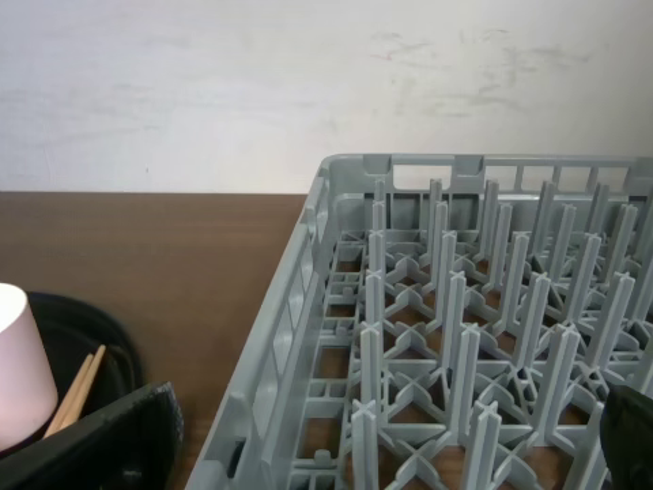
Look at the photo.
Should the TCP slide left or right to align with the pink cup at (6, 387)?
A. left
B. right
A
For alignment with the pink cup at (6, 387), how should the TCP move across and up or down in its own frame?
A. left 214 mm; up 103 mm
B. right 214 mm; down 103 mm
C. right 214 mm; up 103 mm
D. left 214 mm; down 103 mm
D
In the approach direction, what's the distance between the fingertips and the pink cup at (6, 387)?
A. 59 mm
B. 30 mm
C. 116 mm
C
